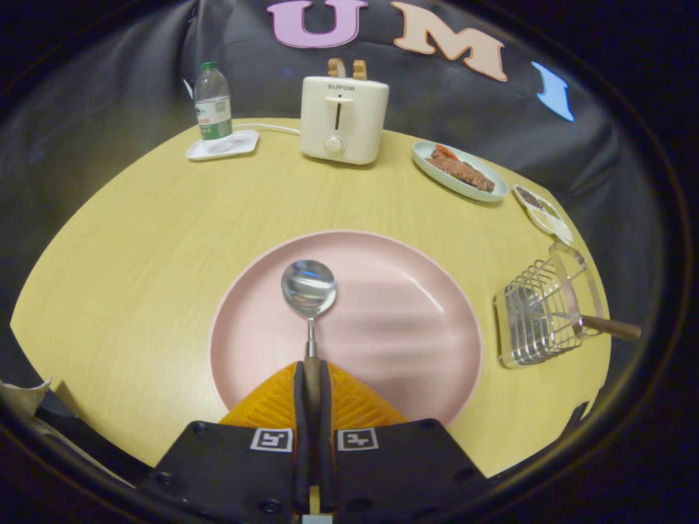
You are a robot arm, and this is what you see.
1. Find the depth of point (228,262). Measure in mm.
The depth is 216 millimetres.
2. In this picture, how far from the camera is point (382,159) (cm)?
Maybe 41.0 centimetres.
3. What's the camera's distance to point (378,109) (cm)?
The depth is 27.6 centimetres.
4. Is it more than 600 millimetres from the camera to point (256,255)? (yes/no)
no
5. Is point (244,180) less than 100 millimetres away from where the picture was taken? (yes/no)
no
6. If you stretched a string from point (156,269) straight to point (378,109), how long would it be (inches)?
I get 14.8 inches.
